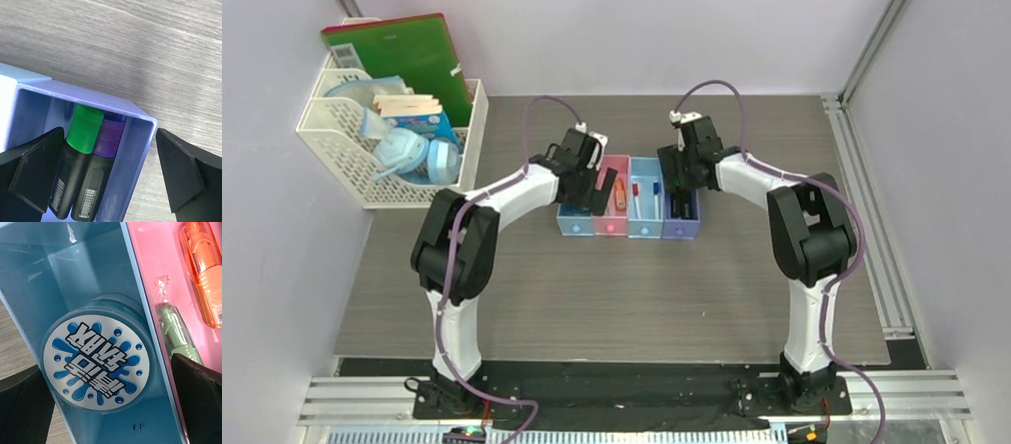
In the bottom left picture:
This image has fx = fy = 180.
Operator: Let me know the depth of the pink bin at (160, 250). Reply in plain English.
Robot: The estimated depth of the pink bin at (160, 250) from the camera is 0.146 m.
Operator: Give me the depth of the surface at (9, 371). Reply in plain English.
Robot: From the viewpoint of this photo, the surface at (9, 371) is 0.196 m away.
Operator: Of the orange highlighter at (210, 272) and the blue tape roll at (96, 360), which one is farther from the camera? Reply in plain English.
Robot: Of the blue tape roll at (96, 360) and the orange highlighter at (210, 272), the one with the larger depth is the orange highlighter.
